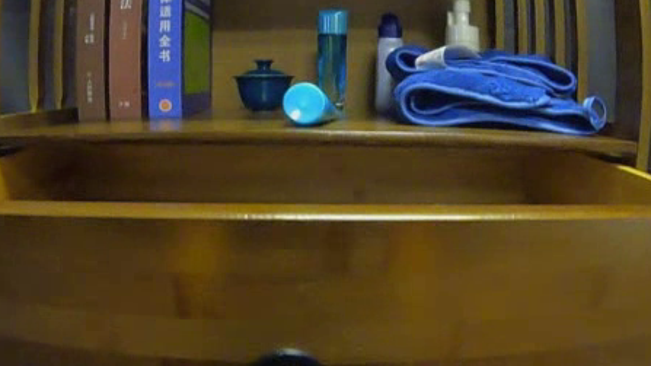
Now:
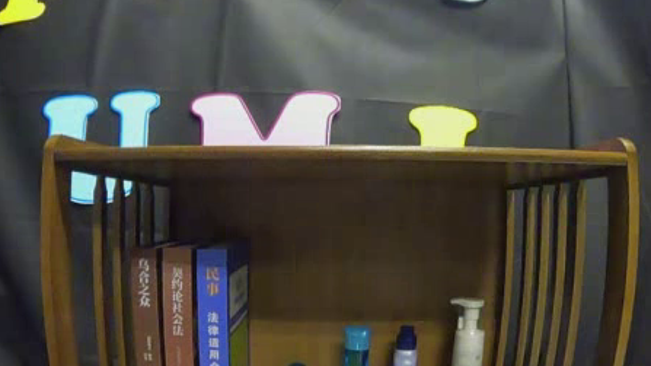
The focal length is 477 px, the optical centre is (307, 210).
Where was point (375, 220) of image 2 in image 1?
out of view
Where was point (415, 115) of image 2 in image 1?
out of view
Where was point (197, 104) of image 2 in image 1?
out of view
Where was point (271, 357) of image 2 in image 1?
[235, 76]
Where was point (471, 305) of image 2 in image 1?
out of view
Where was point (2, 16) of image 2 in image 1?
out of view
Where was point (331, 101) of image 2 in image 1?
out of view
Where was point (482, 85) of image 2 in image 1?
out of view
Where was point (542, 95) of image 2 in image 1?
out of view
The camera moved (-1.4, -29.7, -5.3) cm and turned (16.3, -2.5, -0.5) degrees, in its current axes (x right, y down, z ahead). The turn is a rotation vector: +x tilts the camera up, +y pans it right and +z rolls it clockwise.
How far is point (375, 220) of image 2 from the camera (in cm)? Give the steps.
In image 1: out of view, so can't triangulate
Depth by eye ≈ 73.6 cm
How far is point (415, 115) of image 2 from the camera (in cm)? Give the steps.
In image 1: out of view, so can't triangulate
Depth by eye ≈ 111.1 cm
